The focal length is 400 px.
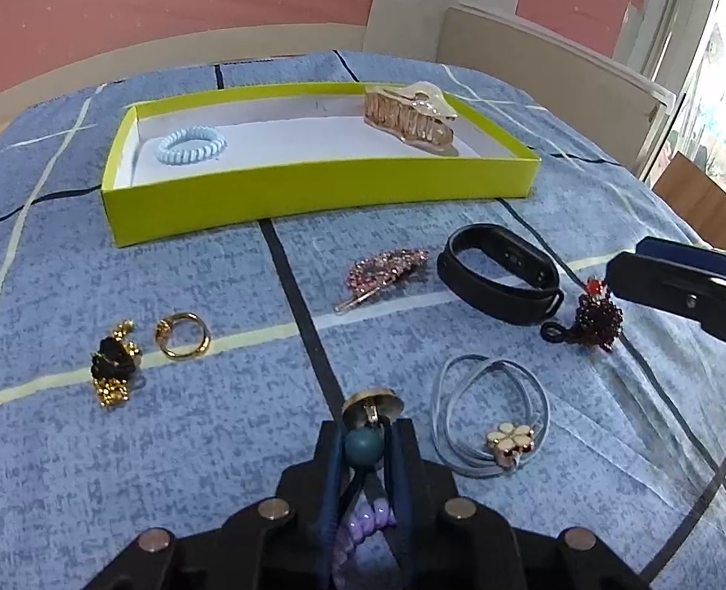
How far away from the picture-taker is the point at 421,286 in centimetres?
18.6

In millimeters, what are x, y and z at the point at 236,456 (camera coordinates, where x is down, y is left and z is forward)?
(52, 42, 117)

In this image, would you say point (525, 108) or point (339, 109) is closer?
point (339, 109)

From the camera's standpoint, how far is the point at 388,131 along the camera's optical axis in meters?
0.310

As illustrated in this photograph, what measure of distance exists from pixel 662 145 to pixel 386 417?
3.671 ft

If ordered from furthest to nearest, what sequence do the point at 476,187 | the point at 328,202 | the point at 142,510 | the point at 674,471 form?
1. the point at 476,187
2. the point at 328,202
3. the point at 674,471
4. the point at 142,510

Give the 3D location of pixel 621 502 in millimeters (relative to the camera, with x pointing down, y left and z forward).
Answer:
(80, -105, 116)

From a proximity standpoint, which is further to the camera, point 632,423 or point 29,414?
point 632,423

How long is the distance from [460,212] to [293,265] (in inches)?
4.57

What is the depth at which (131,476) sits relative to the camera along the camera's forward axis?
0.104 meters

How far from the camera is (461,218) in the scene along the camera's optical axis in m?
0.236

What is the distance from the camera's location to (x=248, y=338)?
0.151 meters

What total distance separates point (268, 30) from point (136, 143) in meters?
1.205

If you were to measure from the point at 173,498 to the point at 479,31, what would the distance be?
1492 mm

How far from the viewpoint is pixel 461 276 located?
7.14 inches

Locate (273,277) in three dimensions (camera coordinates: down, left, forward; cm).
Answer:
(-0.8, 4.1, 17.6)

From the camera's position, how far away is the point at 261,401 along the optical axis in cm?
13.2

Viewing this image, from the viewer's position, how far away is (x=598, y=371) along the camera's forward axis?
0.542ft

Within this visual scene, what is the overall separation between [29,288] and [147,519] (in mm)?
141

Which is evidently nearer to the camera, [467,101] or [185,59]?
[467,101]

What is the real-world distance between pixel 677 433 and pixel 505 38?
1289 mm

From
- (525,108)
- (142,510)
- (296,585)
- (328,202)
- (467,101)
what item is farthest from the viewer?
(525,108)

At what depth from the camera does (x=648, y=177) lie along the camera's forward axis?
0.826 metres
